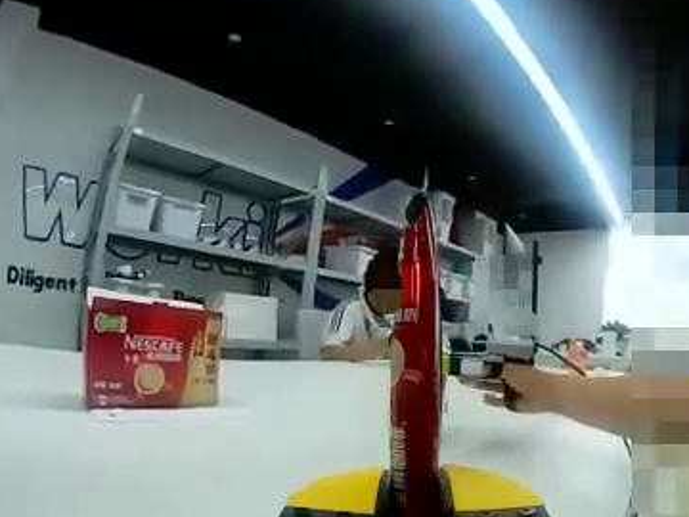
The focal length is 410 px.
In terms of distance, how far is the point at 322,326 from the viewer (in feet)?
6.830

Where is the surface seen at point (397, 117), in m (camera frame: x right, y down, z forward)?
(0.426, -1.242, 3.406)

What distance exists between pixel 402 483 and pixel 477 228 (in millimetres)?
5034

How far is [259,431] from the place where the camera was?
56.1 cm

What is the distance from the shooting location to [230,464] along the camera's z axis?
16.42 inches

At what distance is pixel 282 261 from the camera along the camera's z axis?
2840mm

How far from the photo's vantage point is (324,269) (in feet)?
10.276

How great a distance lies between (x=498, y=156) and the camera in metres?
3.869

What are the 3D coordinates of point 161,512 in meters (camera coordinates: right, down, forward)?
(-0.171, 0.210, 0.275)

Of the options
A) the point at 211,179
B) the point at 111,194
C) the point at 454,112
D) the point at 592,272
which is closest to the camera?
the point at 111,194

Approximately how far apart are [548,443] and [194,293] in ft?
9.088

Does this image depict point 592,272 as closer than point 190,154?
No

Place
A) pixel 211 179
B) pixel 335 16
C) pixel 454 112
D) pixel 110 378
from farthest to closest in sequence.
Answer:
pixel 454 112 > pixel 211 179 > pixel 335 16 > pixel 110 378

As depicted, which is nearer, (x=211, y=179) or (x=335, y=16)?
(x=335, y=16)

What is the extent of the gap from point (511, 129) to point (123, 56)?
11.037 feet

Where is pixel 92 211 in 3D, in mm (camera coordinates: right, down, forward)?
(-1722, -331, 2338)

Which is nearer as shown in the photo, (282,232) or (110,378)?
(110,378)

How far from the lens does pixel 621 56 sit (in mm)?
2059

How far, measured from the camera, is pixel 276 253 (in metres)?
3.390

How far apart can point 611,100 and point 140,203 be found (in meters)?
3.424

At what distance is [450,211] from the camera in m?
4.410

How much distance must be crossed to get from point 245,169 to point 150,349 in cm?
217.1

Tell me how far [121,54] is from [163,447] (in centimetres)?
304.8
